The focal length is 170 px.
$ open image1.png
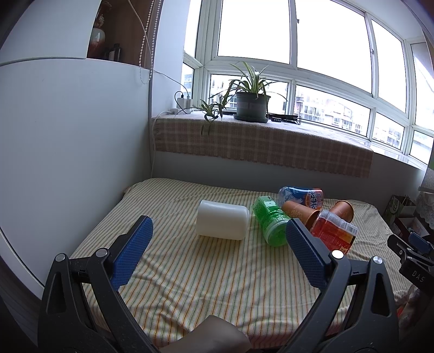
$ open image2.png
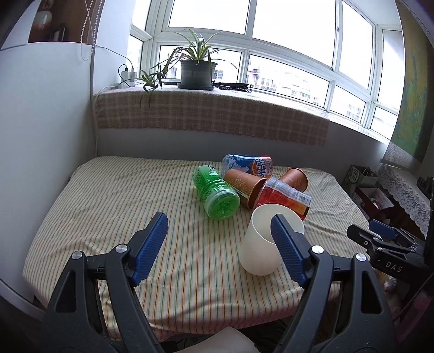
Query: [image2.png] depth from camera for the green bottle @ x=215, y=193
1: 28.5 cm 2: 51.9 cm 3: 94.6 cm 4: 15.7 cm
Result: 1: 28.5 cm
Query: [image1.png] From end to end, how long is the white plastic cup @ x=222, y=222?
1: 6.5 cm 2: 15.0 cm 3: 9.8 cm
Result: 3: 9.8 cm
